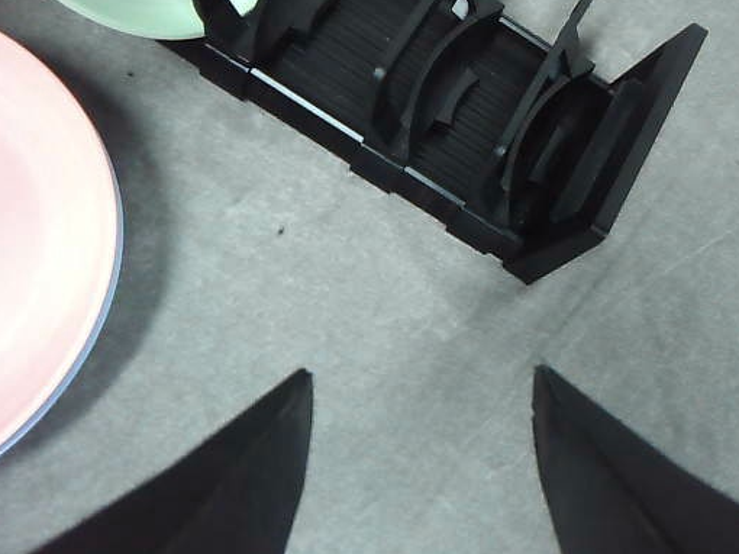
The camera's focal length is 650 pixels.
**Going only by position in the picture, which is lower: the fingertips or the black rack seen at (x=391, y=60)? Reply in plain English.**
The fingertips are lower in the picture.

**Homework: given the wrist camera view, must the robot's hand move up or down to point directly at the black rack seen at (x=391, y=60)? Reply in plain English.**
Pointing the TCP at the black rack seen at (x=391, y=60) means moving it in the image up.

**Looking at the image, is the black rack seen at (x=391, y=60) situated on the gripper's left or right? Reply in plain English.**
The black rack seen at (x=391, y=60) is positioned to the gripper's left.

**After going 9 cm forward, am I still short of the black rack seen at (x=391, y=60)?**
Yes

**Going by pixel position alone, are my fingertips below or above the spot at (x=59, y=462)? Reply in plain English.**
In the image, the fingertips are above the spot at (x=59, y=462).

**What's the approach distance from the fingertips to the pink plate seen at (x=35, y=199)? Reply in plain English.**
The fingertips would come level with the pink plate seen at (x=35, y=199) after a forward move of 15.9 cm.

